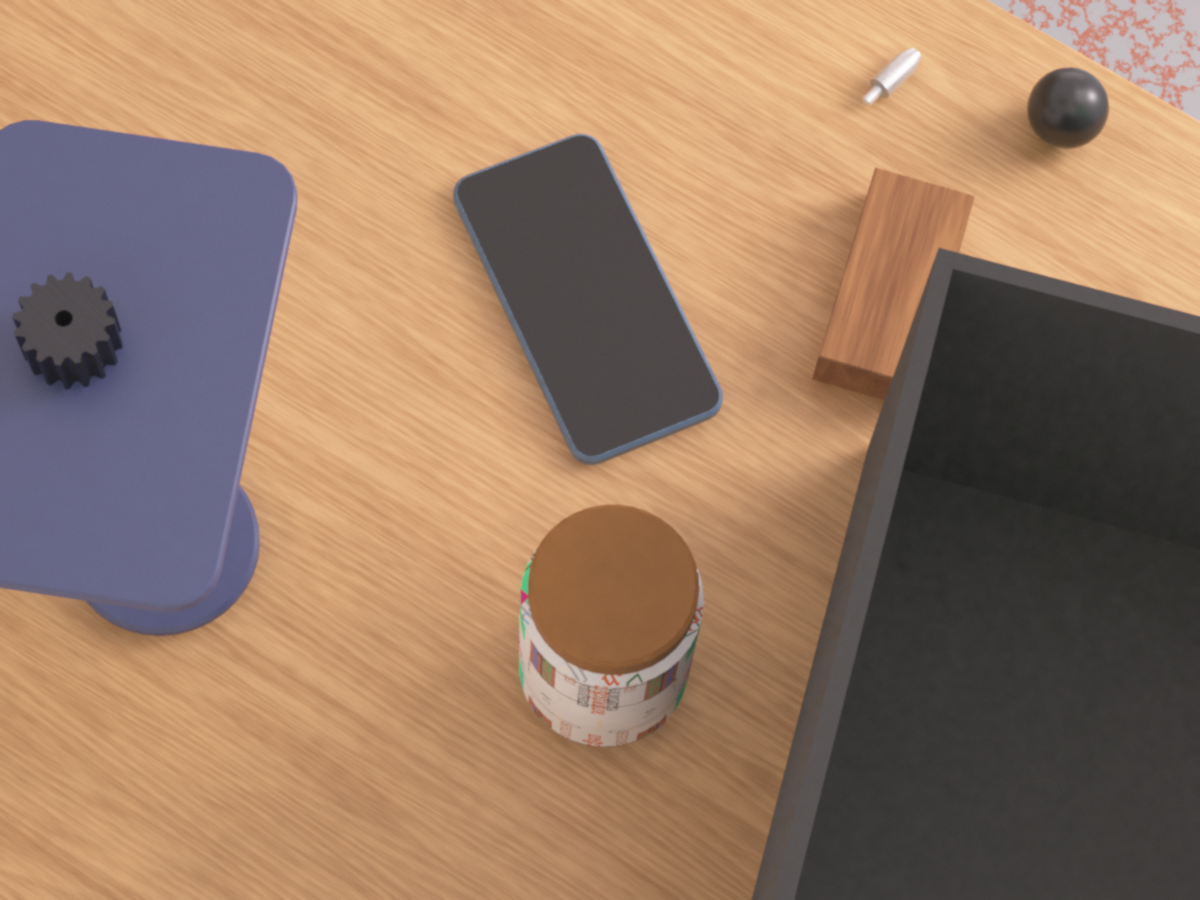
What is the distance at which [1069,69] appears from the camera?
1.31 meters

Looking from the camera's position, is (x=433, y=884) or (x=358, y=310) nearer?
(x=433, y=884)

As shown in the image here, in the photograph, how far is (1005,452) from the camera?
121.7cm

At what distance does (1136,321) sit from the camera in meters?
1.06

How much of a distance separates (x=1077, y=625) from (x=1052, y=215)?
0.21 meters

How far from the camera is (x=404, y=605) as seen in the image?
4.061 feet

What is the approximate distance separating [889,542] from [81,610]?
37.3cm

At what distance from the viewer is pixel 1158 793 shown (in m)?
1.22

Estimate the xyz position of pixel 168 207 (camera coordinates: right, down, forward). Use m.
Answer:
(-0.169, -0.095, 1.057)

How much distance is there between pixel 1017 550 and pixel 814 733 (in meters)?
0.29

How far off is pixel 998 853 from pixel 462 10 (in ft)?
1.62

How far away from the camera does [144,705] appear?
121.7 centimetres

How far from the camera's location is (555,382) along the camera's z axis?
4.171 ft

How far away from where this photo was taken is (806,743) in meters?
1.05

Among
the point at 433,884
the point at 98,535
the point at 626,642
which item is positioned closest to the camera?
the point at 98,535

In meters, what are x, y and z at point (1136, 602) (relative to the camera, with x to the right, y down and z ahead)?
(0.248, 0.071, 1.247)

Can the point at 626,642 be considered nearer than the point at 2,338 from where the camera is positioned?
No
